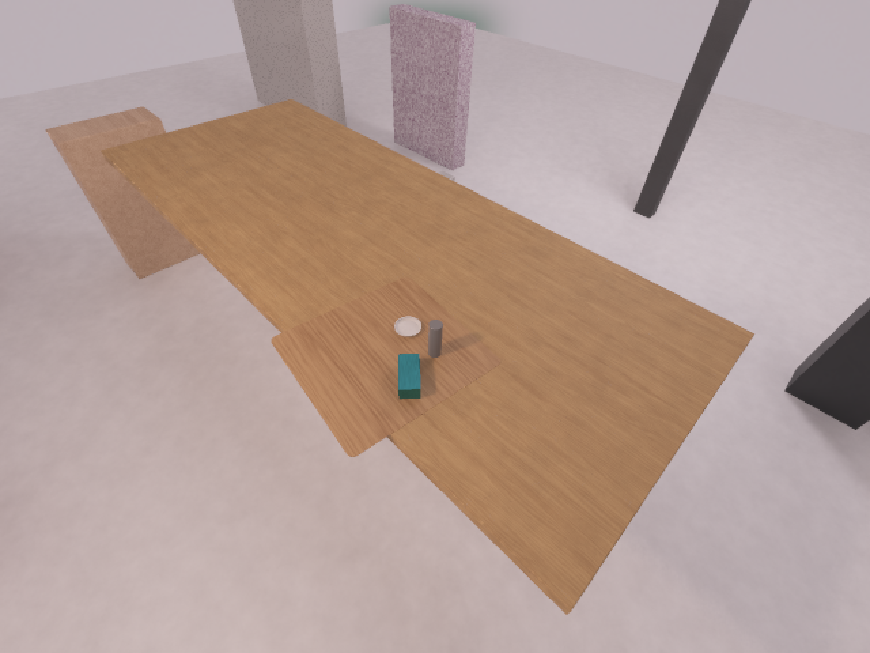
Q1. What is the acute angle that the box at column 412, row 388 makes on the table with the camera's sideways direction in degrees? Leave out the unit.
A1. 87

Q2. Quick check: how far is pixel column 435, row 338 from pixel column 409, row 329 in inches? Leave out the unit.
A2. 4

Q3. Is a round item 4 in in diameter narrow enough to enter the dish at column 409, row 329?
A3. No

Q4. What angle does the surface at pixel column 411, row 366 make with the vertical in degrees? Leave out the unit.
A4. 90

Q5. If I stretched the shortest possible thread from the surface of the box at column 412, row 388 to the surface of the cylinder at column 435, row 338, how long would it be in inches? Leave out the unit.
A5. 1

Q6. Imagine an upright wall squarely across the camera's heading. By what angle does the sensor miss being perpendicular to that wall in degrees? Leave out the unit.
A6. 44

